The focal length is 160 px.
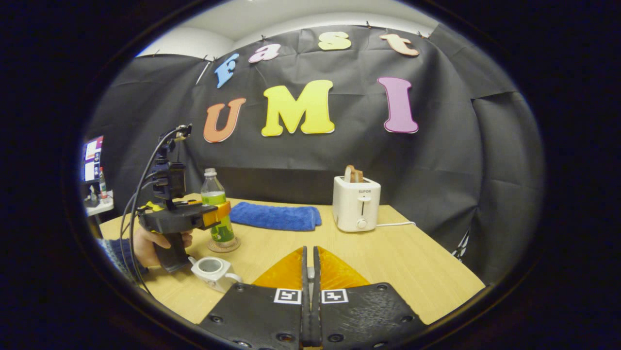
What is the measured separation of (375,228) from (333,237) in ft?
0.489

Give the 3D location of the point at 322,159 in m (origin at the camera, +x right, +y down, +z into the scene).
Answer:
(0.045, -0.088, 0.646)

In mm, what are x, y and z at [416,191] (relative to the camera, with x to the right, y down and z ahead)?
(447, 65, 553)

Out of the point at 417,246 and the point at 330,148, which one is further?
the point at 330,148

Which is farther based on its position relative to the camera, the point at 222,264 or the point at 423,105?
the point at 423,105

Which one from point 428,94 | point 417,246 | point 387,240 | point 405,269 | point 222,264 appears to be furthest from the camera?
point 428,94

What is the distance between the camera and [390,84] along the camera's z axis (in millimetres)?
498

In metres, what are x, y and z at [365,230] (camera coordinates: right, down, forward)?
(0.162, 0.176, 0.424)

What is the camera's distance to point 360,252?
1.067 feet

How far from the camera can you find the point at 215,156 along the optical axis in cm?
76.6

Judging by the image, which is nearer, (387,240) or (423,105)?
(387,240)

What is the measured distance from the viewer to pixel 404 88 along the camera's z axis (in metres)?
0.480

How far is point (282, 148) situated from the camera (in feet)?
2.244

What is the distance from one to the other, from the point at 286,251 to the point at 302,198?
0.374 metres

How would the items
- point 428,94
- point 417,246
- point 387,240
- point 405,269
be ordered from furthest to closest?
point 428,94
point 387,240
point 417,246
point 405,269

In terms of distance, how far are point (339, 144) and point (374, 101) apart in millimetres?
267

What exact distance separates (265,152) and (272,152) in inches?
1.43

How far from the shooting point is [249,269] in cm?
25.4

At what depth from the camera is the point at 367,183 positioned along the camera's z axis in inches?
16.70

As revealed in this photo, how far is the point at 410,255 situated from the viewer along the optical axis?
27.0 centimetres

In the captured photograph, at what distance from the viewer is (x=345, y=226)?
436 mm

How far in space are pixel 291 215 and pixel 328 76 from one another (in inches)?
28.74

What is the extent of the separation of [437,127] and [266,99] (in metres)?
0.836
